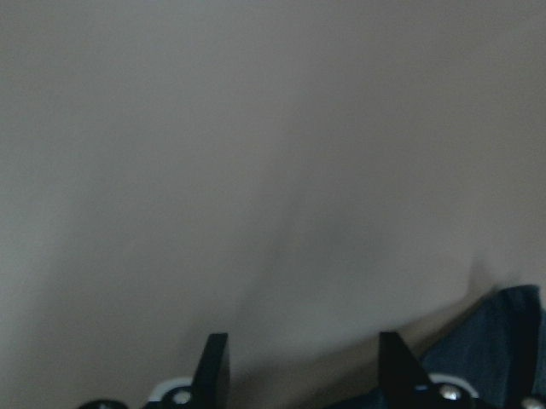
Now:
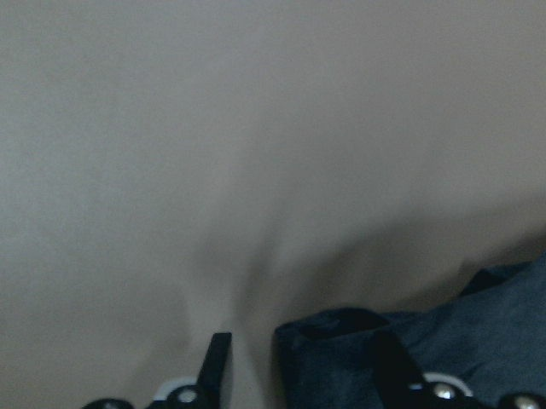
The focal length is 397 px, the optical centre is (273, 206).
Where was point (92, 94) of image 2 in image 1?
out of view
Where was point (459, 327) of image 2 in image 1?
out of view
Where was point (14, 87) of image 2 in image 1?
out of view
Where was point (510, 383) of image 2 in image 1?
out of view
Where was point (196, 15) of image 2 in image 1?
out of view
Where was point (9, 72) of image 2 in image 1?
out of view
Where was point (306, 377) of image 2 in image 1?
out of view
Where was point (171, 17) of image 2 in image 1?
out of view
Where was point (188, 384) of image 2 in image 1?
on the gripper
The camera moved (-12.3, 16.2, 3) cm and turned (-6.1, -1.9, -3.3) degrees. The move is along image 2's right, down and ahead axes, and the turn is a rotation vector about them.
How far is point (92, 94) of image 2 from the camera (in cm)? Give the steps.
Same point in image 1: out of view, so can't triangulate
Depth ≈ 15.3 cm
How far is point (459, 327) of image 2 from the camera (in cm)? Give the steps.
Same point in image 1: out of view, so can't triangulate
Depth ≈ 17.2 cm
